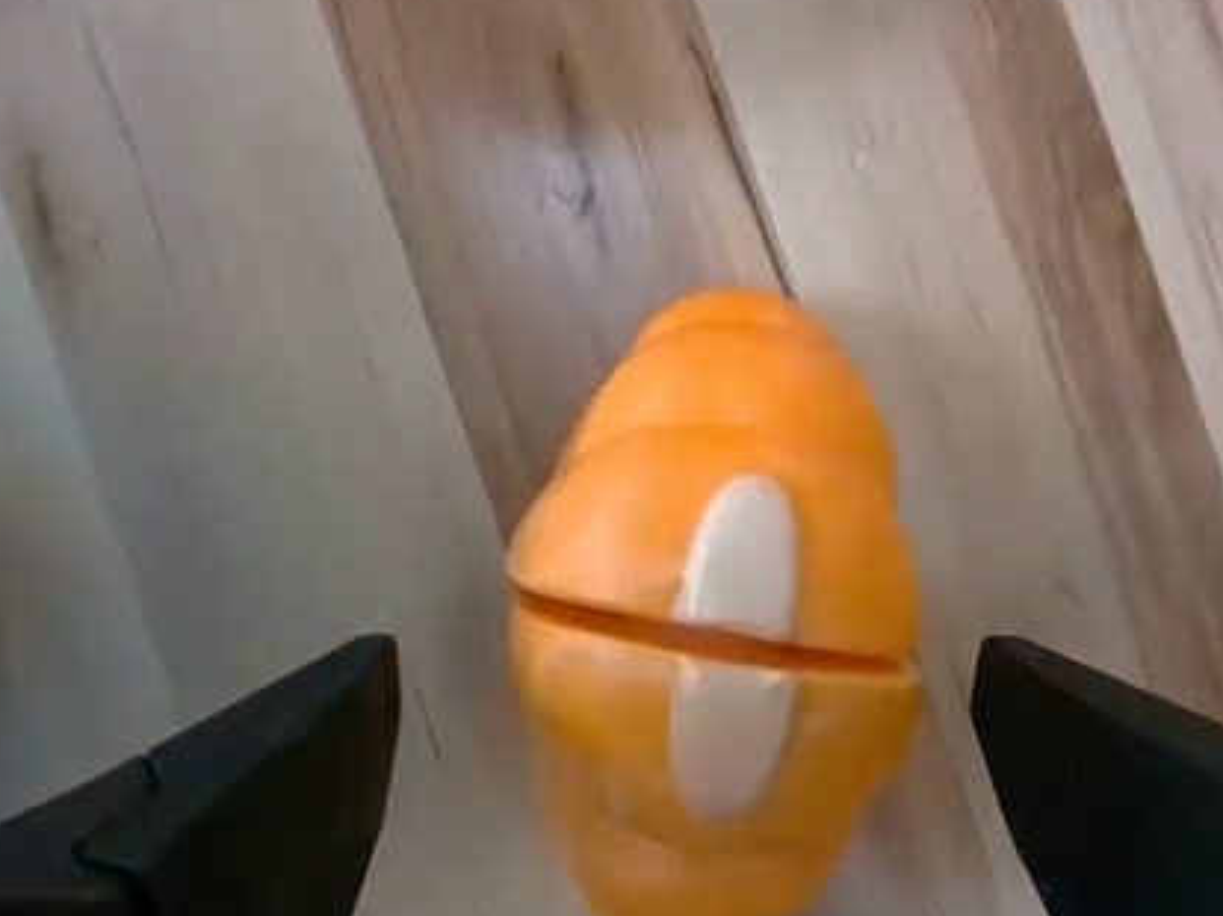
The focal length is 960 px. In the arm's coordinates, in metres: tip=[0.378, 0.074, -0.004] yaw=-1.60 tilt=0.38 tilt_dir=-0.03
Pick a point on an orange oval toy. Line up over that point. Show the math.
Orange oval toy: at (710, 551)
Spot straight below the gripper: (709, 686)
Gap right in the image ≈ -0.001 m
Gap up in the image ≈ 0.016 m
Image right, in the arm's axes = (cos(yaw), sin(yaw)) = (cos(-1.60), sin(-1.60)) = (-0.029, -1.000)
Image up, in the arm's axes = (-sin(yaw), cos(yaw)) = (1.000, -0.029)
Move = gap right × image right + gap up × image up = -0.001 × (-0.029, -1.000) + 0.016 × (1.000, -0.029) = (0.016, 0.001) m
Target = tip + move = (0.378, 0.074) + (0.016, 0.001) = (0.394, 0.075) m
Distance to move = √(0.016² + 0.001²) = 0.016 m
Lined up to begin with (within 0.02 m)? 0.016 < 0.02, so yes
